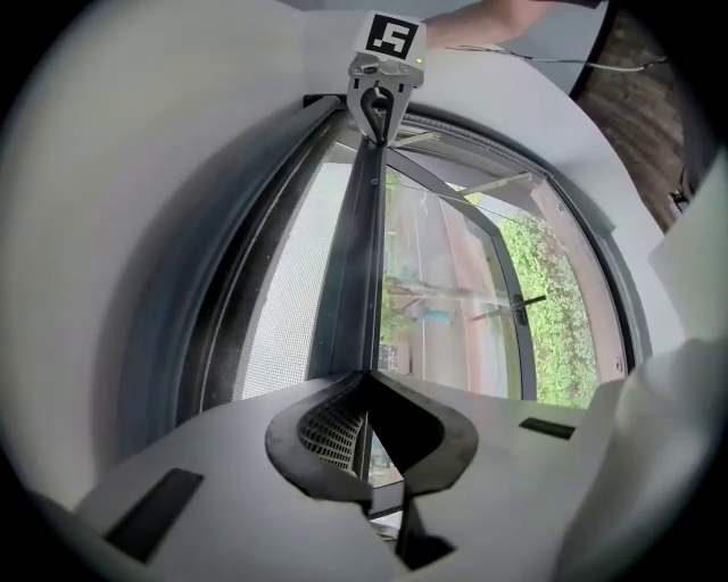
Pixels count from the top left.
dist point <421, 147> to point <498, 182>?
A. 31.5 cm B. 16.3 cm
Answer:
A
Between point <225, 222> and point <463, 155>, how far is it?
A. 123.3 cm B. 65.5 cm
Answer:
B
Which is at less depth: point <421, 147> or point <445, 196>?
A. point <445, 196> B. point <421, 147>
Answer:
B
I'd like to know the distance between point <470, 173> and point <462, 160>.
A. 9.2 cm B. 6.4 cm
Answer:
B
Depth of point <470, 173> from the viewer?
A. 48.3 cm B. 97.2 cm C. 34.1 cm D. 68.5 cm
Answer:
A
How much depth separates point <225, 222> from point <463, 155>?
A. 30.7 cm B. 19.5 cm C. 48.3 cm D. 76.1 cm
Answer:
A
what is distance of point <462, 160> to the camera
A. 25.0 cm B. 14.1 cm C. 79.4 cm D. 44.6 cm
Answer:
D
